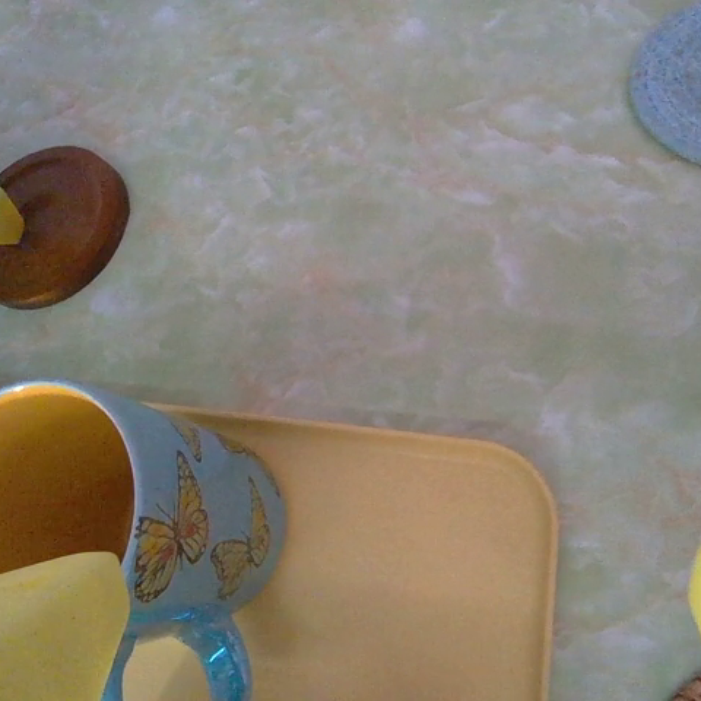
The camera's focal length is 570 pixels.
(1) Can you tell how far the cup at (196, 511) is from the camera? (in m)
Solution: 0.186 meters
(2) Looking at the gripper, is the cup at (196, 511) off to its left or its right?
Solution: left
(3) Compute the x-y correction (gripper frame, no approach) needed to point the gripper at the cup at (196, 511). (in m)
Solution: left by 0.068 meters; down by 0.054 meters
